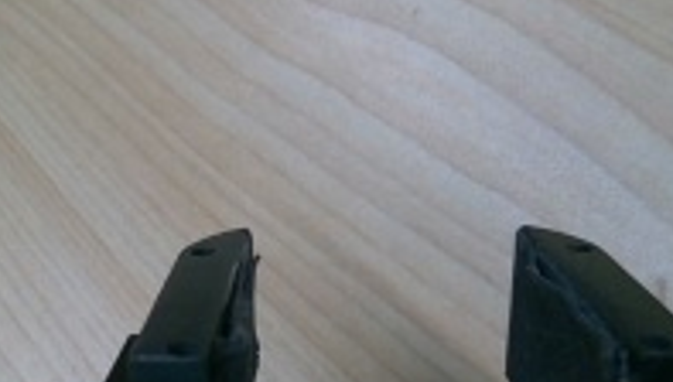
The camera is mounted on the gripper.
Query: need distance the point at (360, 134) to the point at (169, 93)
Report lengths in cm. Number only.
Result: 4.6
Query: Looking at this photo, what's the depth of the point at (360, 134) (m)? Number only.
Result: 0.153
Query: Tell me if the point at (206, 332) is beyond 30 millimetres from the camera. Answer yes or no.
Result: yes
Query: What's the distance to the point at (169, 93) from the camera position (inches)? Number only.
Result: 6.6
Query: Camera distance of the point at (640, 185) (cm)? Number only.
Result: 13.8
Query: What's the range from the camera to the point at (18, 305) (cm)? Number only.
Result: 15.1
